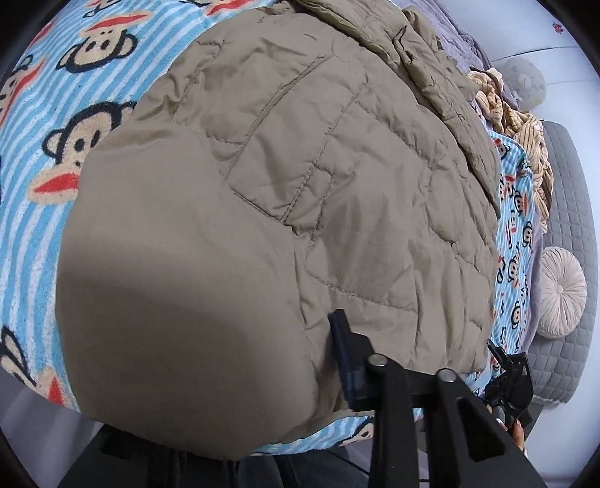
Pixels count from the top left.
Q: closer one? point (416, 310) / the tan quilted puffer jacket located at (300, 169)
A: That would be the tan quilted puffer jacket located at (300, 169).
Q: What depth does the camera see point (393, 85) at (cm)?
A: Estimated at 16.7 cm.
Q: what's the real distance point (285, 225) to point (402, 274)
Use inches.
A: Just about 3.2 in.
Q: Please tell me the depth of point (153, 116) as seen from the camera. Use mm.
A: 79 mm from the camera.
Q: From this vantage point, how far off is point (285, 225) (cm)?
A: Roughly 10.9 cm from the viewpoint.
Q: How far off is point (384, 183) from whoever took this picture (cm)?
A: It's about 13.6 cm away.
